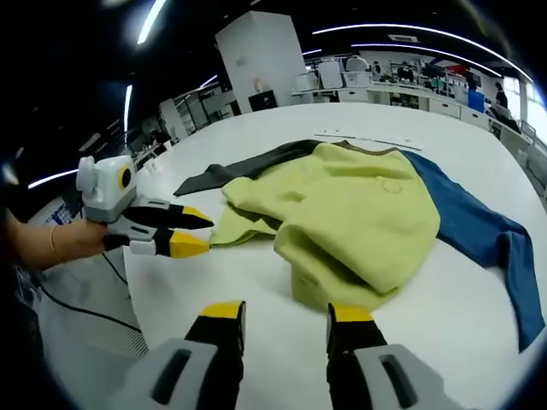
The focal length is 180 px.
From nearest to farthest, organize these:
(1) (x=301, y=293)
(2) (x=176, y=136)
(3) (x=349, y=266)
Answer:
1. (3) (x=349, y=266)
2. (1) (x=301, y=293)
3. (2) (x=176, y=136)

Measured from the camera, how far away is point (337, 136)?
16.51 inches

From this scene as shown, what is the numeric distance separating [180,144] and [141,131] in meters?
4.784

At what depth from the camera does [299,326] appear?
0.132 m

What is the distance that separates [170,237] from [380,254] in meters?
0.203

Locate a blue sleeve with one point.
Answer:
[487,239]

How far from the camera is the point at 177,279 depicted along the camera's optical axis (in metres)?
0.201

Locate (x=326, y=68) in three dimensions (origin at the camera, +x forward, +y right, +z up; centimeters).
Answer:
(159.9, 54.4, 185.8)

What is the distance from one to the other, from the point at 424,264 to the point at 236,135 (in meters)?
0.789

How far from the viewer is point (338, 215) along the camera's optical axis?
14.6cm

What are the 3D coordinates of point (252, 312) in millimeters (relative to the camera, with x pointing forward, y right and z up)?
(152, -27, -87)

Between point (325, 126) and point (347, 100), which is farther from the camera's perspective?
point (347, 100)

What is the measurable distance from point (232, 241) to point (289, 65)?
3.106 meters

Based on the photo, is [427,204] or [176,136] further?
[176,136]

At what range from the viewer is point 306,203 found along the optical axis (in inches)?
6.18

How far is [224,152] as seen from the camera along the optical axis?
21.91 inches

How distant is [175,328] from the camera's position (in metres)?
0.148

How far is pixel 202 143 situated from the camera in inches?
33.53
